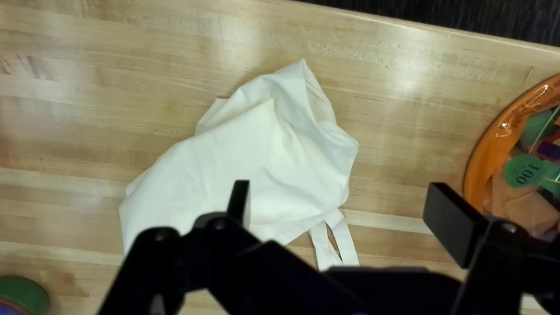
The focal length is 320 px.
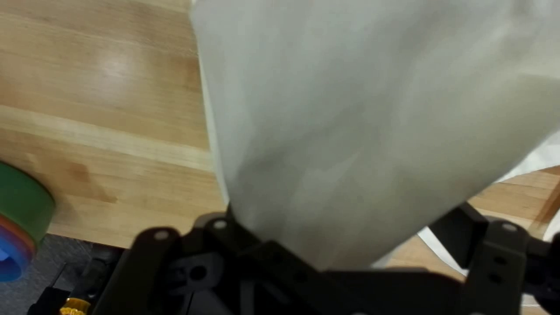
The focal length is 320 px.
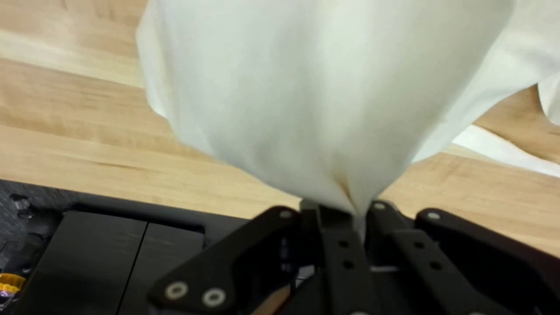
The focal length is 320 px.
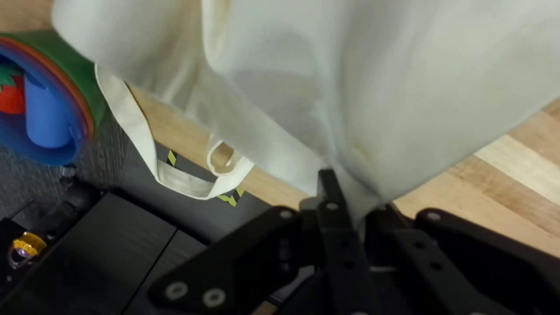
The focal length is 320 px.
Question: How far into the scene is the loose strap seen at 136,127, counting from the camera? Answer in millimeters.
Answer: Looks like 343 millimeters.

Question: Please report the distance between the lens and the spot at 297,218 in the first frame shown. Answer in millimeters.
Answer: I'd estimate 380 millimeters.

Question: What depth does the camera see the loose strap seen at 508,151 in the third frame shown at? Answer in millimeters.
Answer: Roughly 305 millimeters from the viewpoint.

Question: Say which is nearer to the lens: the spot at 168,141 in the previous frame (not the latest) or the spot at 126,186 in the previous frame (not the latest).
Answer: Looks like the spot at 168,141 in the previous frame (not the latest).

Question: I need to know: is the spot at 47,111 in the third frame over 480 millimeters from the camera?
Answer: No

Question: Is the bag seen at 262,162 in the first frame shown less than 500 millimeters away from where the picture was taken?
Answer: Yes

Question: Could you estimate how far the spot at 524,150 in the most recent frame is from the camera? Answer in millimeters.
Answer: It's roughly 246 millimeters from the lens.

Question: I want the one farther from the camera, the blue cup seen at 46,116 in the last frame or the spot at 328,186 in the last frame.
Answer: It would be the blue cup seen at 46,116 in the last frame.

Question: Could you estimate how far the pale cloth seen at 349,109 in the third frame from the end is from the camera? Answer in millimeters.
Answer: The depth is 171 millimeters.

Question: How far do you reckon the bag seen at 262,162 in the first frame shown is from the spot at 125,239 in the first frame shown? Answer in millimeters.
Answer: It's about 176 millimeters.

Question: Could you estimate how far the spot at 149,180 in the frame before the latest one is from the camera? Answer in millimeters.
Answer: About 357 millimeters from the camera.

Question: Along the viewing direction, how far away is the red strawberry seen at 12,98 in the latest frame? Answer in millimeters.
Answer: Close to 292 millimeters.

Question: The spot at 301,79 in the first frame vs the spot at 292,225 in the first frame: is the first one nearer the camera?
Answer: Yes

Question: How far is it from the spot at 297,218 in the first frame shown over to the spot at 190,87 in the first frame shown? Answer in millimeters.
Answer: ~207 millimeters

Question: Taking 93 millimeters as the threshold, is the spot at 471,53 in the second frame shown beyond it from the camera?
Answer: Yes

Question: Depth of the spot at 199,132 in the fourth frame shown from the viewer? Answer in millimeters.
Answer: 331 millimeters, roughly.

